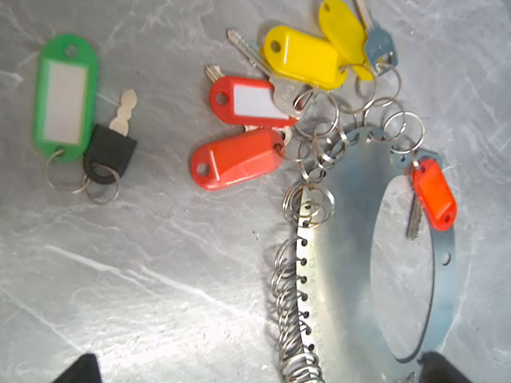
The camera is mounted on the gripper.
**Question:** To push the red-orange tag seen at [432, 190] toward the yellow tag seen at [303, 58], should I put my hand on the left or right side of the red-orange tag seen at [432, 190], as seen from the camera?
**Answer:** right

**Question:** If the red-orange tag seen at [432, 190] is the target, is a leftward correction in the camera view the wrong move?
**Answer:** yes

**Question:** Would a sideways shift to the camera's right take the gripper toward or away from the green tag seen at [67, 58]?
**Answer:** away from

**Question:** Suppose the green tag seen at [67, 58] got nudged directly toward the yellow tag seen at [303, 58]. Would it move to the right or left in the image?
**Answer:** right

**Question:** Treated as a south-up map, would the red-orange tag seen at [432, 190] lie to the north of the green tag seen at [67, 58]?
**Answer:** yes

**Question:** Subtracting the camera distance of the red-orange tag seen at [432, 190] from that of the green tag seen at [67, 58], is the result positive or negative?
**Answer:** negative

